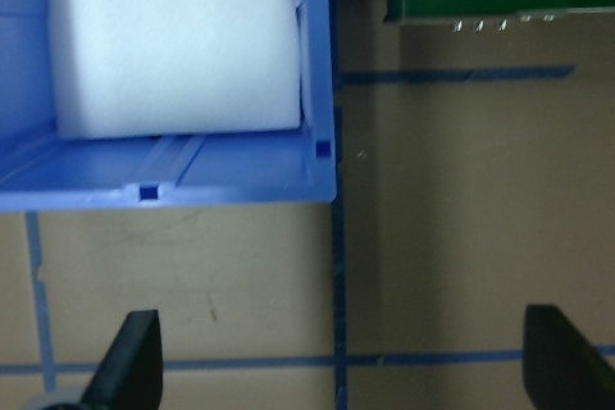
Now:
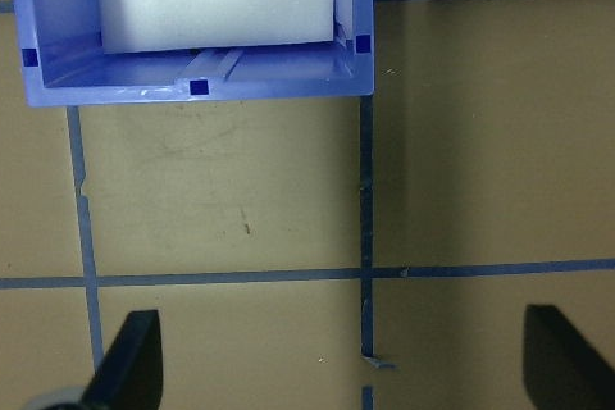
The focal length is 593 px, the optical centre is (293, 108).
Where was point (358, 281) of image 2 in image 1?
[331, 369]
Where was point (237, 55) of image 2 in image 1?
[198, 144]
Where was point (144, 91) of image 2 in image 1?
[90, 196]
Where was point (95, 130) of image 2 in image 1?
[53, 214]
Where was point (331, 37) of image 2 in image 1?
[297, 125]
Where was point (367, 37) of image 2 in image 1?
[326, 143]
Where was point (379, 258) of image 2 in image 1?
[354, 345]
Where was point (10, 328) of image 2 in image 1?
out of view
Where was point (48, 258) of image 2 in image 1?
[4, 345]
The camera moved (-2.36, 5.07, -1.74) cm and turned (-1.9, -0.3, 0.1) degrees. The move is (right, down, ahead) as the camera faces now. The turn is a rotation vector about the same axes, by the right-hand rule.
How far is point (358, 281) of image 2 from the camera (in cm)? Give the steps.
Same point in image 1: (331, 369)
Lens distortion: small
Without the rotation = (331, 369) rotated by (1.9, 0.3, -0.1) degrees = (334, 346)
Shift in y = 346 - 281 = 65 px
Pixels from centre = 346 - 108 = 238 px
Depth = (focal length · move down - pixels from centre · move ahead) / shift = (593 · 5.07 - 238 · (-1.74)) / 65 = (3006.51 - (-414.12)) / 65 = 3420.63 / 65 = 52.6 cm
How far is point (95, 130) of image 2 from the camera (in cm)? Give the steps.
Same point in image 1: (53, 214)
Lens distortion: small
Without the rotation = (53, 214) rotated by (1.9, 0.3, -0.1) degrees = (58, 194)
Shift in y = 194 - 130 = 64 px
Pixels from centre = 194 - 108 = 86 px
Depth = (focal length · move down - pixels from centre · move ahead) / shift = (593 · 5.07 - 86 · (-1.74)) / 64 = (3006.51 - (-149.64)) / 64 = 3156.15 / 64 = 49.3 cm
